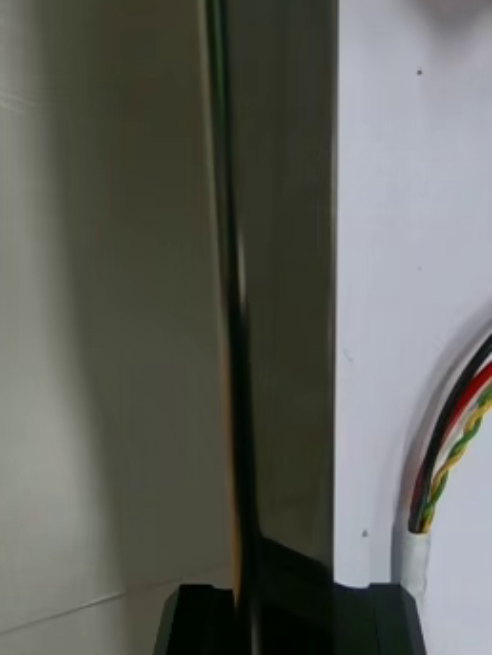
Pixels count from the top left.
Does the point at 389,8 appear closer to the camera than the point at 357,284 in this picture? True or false?
True

Out of the point at 81,202 and the point at 342,440, which one is the farther away?
The point at 342,440

What distance separates the point at 174,189 from the point at 357,284?
4.0 cm

Judge whether the point at 449,326 lies more than 23 cm away from the camera. True or false?
False

From the camera, how far is the point at 388,158?
12.8 cm

Estimate the real-world distance between the point at 81,202 and the point at 388,158.
5.3 cm

